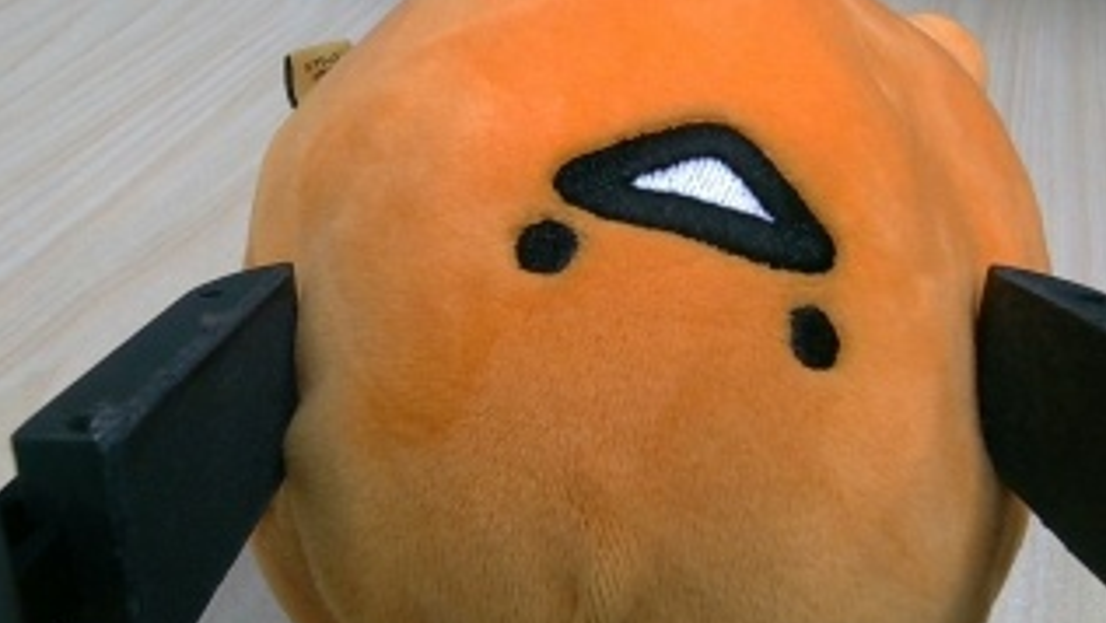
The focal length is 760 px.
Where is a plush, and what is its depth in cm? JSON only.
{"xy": [642, 204], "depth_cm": 7.6}
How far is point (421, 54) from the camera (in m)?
0.085
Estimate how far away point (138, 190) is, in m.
0.215
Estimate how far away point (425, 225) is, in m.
0.077
